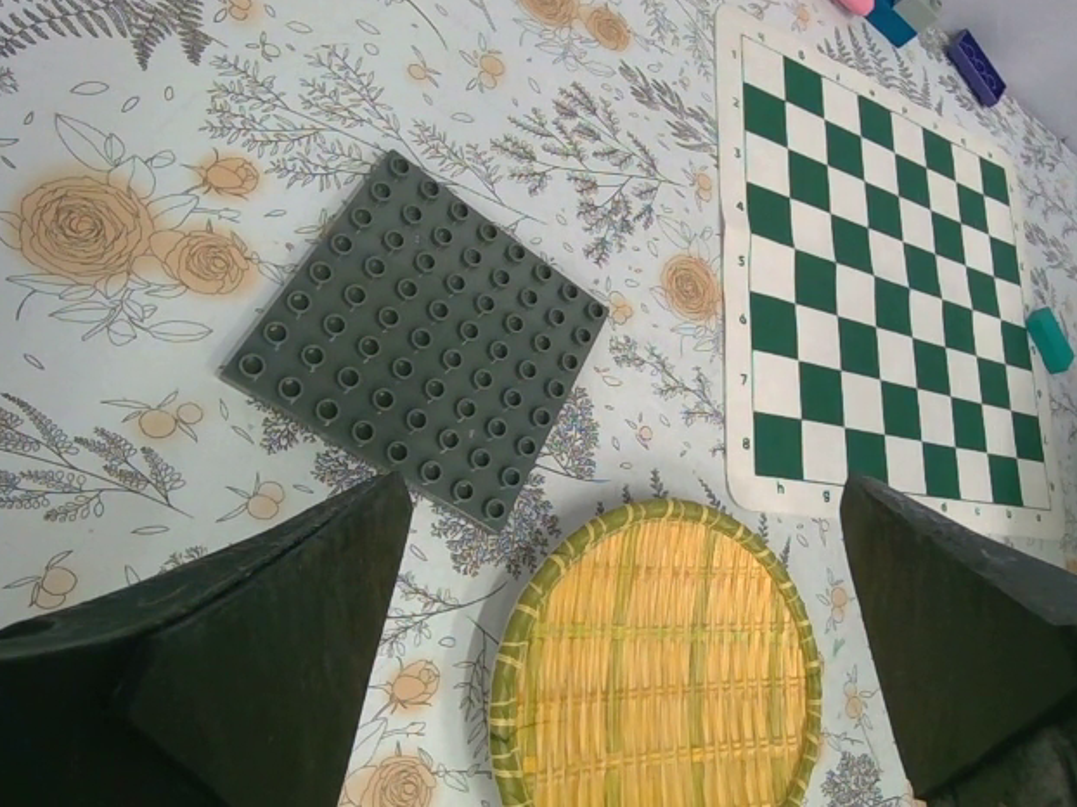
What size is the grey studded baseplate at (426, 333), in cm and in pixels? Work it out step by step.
True size: about 12.5 cm
Endpoints: (303, 262), (558, 409)
Apparent size = sqrt((558 - 303)^2 + (409 - 262)^2) = 294 px
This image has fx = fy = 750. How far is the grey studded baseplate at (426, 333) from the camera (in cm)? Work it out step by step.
Distance = focal length * true size / apparent size = 750 * 12.5 / 294 = 31.9 cm
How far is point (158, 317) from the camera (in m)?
0.278
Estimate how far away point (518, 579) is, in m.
0.330
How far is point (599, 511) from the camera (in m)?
0.358
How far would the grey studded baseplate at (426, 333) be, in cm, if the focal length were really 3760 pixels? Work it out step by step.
Distance = focal length * true size / apparent size = 3760 * 12.5 / 294 = 159.9 cm
